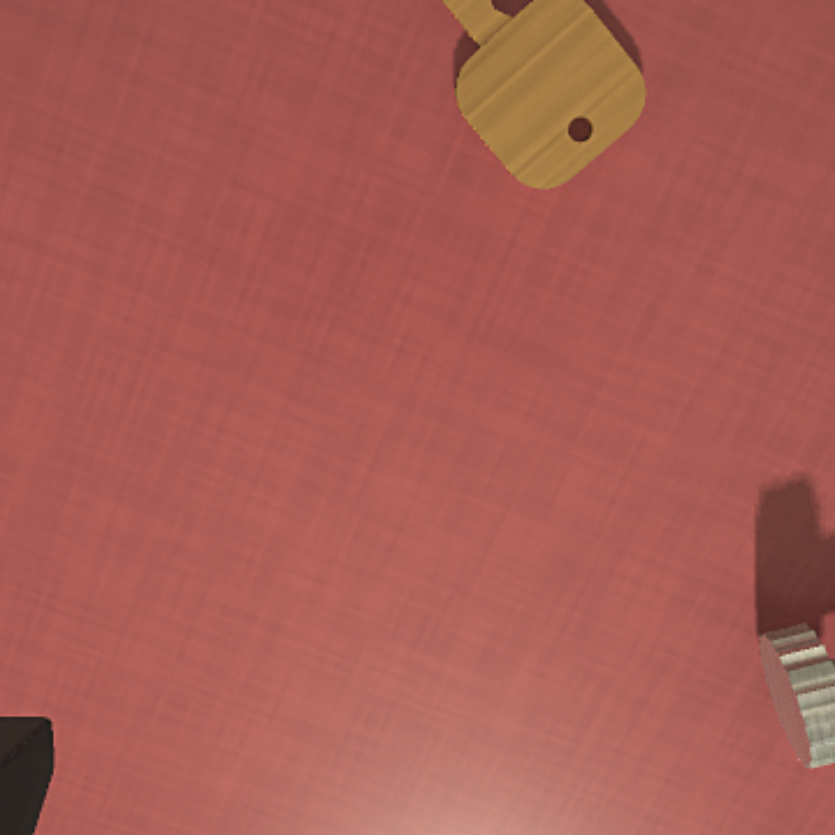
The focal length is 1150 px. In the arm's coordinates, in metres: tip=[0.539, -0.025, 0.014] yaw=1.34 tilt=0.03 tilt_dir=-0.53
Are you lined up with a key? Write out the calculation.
Key: pixel (543, 86)
Where the gripper would land: (421, 473)
Offset right in the image ≈ 0.019 m
Offset up in the image ≈ 0.066 m
Image right, in the arm's axes = (cos(yaw), sin(yaw)) = (cos(1.34), sin(1.34)) = (0.229, 0.973)
Image up, in the arm's axes = (-sin(yaw), cos(yaw)) = (-0.973, 0.229)
Move = offset right × image right + offset up × image up = 0.019 × (0.229, 0.973) + 0.066 × (-0.973, 0.229) = (-0.060, 0.034) m
Goal = tip + move = (0.539, -0.025) + (-0.060, 0.034) = (0.479, 0.009) m
Distance to move = √((-0.060)² + 0.034²) = 0.069 m
Lined up (within 0.02 m)? 0.069 ≥ 0.02, so no
